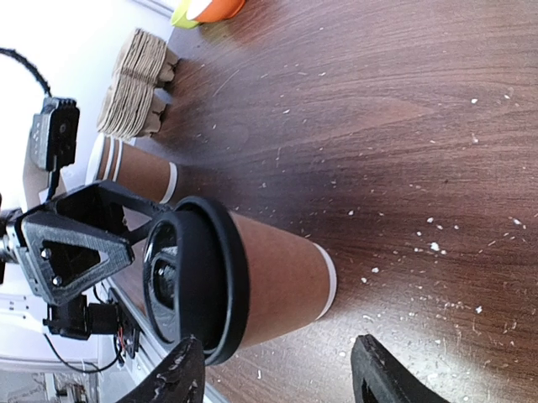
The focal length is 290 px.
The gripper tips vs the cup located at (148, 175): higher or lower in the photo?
lower
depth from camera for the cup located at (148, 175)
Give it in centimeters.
35.1
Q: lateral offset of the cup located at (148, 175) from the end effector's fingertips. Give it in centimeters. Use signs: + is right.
-16.5
